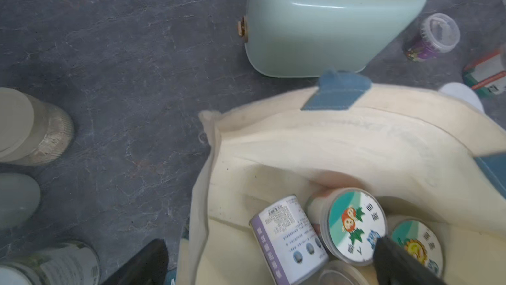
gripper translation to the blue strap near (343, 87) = right 0.05m / up 0.05m / forward 0.07m
